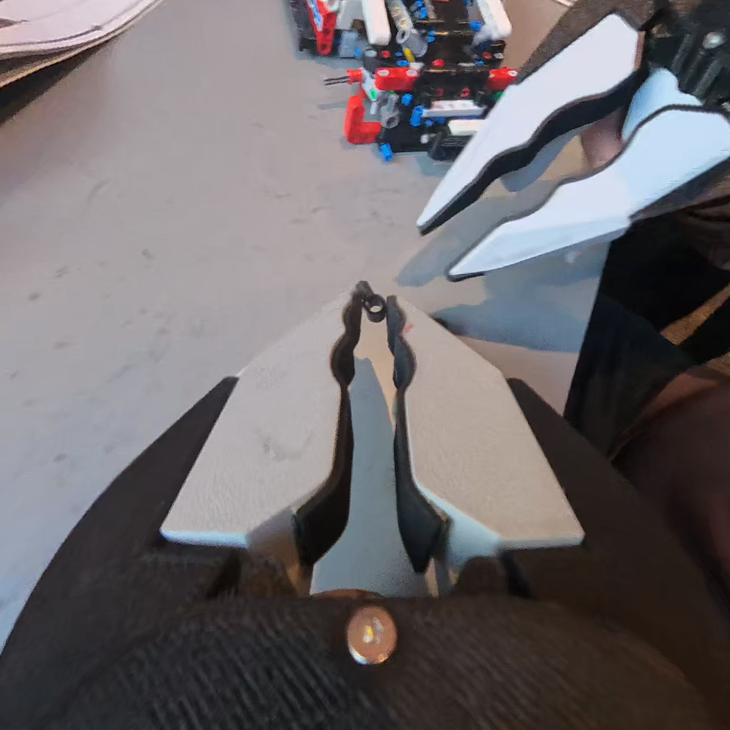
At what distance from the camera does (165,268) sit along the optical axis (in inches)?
7.14

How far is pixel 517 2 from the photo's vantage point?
1.038 ft

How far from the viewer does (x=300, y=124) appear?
0.227m

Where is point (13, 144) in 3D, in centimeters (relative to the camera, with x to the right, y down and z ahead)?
(-15.9, -10.1, 19.1)

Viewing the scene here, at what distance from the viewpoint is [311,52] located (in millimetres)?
251

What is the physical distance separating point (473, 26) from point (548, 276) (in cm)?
14.2

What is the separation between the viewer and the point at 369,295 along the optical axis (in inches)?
6.22

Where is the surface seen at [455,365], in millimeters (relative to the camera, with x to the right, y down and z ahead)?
(21, -1, 98)

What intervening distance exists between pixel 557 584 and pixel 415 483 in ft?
0.080

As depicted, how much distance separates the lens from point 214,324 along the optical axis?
0.176m

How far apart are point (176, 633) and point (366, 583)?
109 mm

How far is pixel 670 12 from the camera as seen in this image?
0.451 ft

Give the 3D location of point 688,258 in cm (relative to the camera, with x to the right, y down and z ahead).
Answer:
(55.6, -18.8, 70.1)

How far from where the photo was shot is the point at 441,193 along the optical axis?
0.547 ft

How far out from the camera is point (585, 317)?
0.210 m
